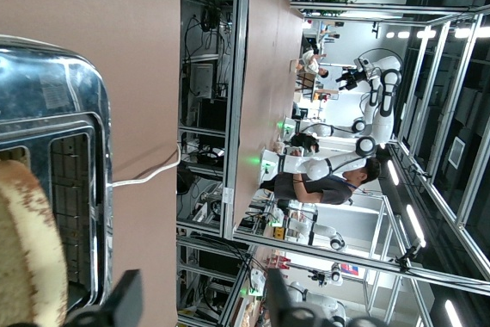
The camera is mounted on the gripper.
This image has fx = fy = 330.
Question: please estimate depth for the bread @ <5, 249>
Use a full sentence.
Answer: The camera's distance to the bread @ <5, 249> comes out to 0.158 m.

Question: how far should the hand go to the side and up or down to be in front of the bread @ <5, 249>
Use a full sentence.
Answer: For the TCP to aim directly at the bread @ <5, 249>, the required in-plane correction is 0.095 m to the left and 0.018 m up.

